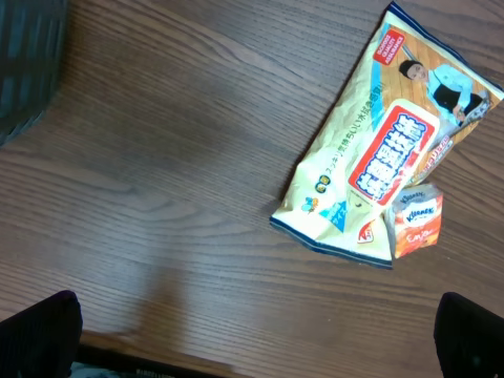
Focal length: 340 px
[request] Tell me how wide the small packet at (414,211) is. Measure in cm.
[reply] 5.3
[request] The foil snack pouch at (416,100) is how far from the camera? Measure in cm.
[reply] 32.2
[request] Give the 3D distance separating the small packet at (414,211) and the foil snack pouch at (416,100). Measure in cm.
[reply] 10.9
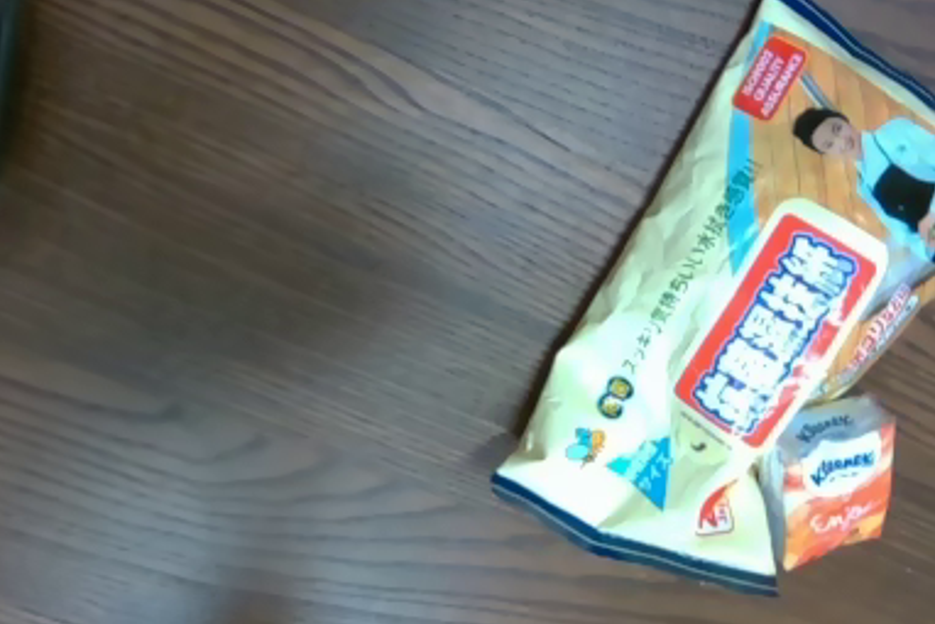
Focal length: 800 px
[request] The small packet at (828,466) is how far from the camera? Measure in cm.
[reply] 34.4
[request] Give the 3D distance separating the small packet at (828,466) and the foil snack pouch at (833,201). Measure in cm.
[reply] 11.2
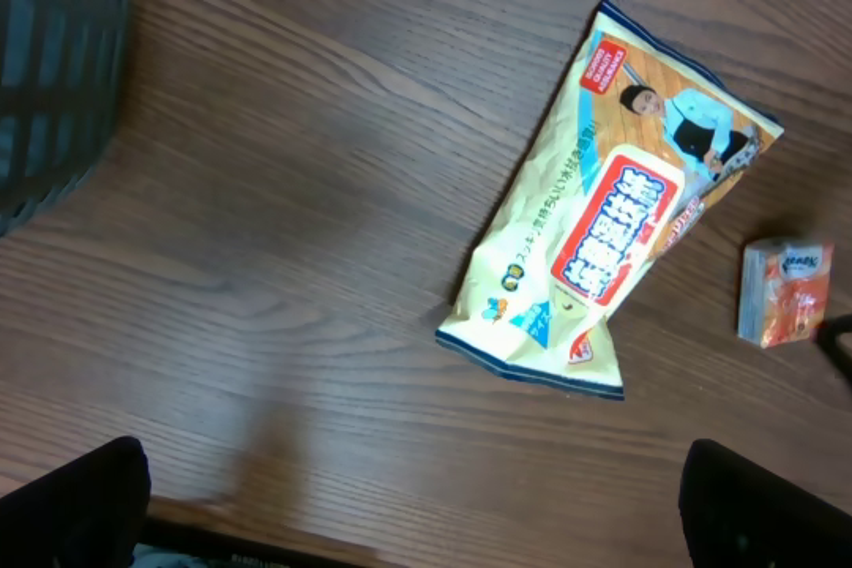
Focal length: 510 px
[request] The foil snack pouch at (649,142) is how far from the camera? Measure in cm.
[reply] 32.0
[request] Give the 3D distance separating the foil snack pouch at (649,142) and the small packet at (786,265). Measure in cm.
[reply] 13.4
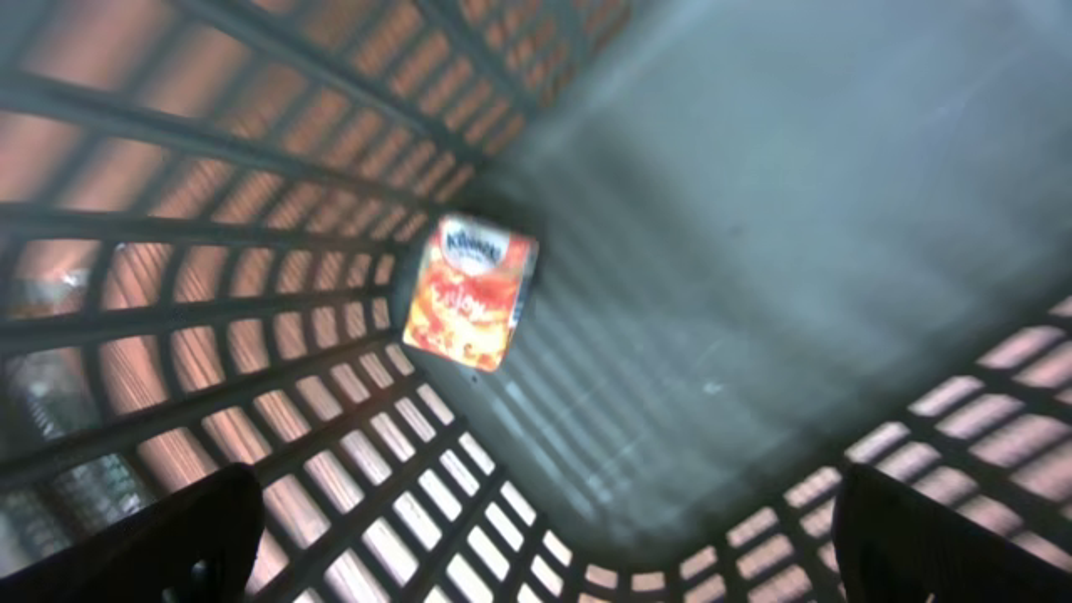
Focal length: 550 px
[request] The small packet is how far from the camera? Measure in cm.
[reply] 28.7
